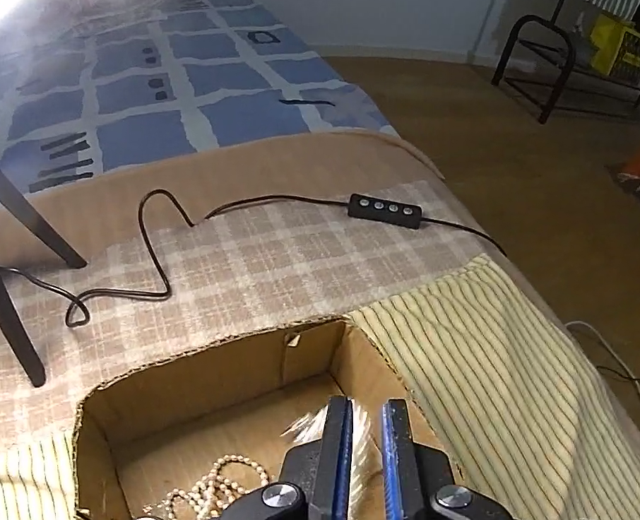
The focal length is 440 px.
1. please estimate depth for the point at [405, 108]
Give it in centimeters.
About 138.8 cm from the camera.
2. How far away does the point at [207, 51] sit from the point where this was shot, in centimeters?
Around 72.8 cm.
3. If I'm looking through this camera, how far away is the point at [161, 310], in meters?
Maybe 0.312 m.
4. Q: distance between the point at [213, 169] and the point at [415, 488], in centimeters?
About 40.7 cm, straight-line.
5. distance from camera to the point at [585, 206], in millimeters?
Around 1151 mm.
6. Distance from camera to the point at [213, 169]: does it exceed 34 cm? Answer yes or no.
yes
